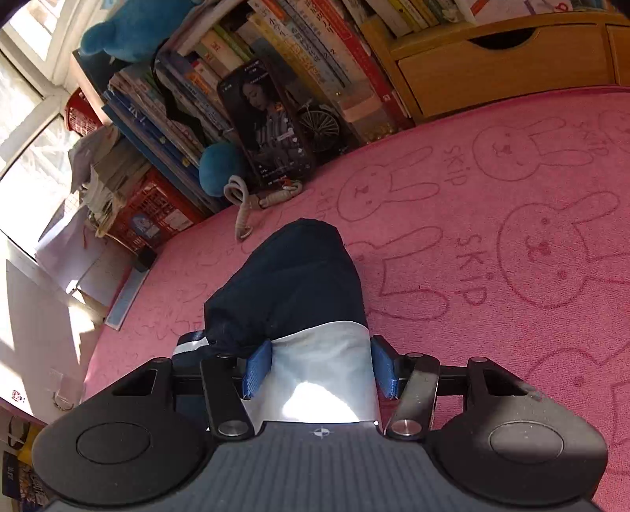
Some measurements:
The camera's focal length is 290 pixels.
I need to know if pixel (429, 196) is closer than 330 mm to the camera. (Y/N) Y.
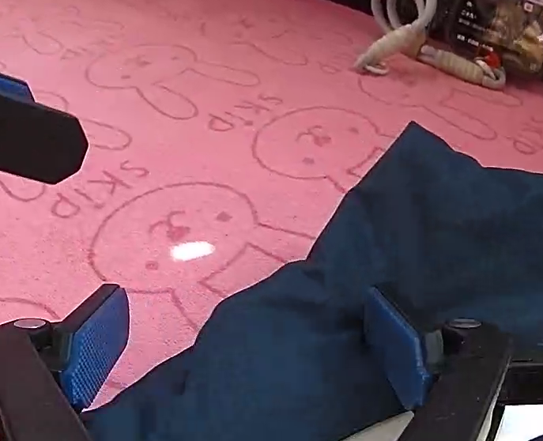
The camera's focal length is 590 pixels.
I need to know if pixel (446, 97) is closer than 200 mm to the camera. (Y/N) N.
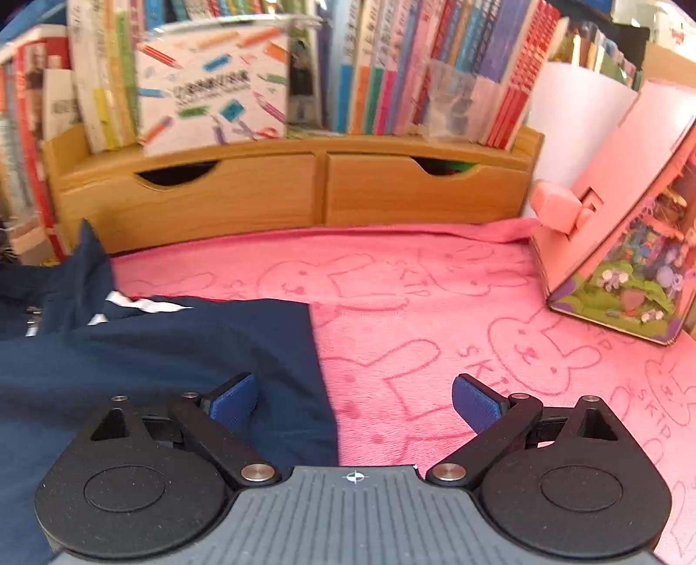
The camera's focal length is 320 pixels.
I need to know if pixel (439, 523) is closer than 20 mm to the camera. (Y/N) N.
